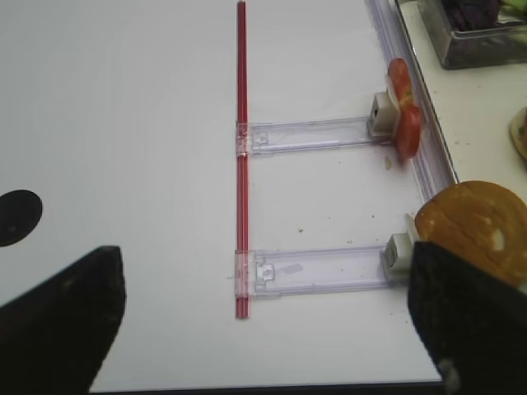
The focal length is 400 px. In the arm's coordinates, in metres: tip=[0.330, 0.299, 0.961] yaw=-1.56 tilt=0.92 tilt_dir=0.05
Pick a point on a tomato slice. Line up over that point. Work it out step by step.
Tomato slice: at (408, 127)
Going straight down, the gripper lands at: (279, 362)
Gap right in the picture ≈ 0.114 m
Gap up in the picture ≈ 0.170 m
Picture right, in the arm's axes = (cos(yaw), sin(yaw)) = (cos(-1.56), sin(-1.56)) = (0.011, -1.000)
Picture up, in the arm's axes = (-sin(yaw), cos(yaw)) = (1.000, 0.011)
Move = gap right · picture right + gap up · picture up = 0.114 · (0.011, -1.000) + 0.170 · (1.000, 0.011) = (0.171, -0.112) m
Goal = tip + move = (0.330, 0.299) + (0.171, -0.112) = (0.501, 0.187) m
Length of the move = √(0.171² + (-0.112)²) = 0.204 m
Lined up before the move (within 0.02 m)? 0.204 ≥ 0.02, so no
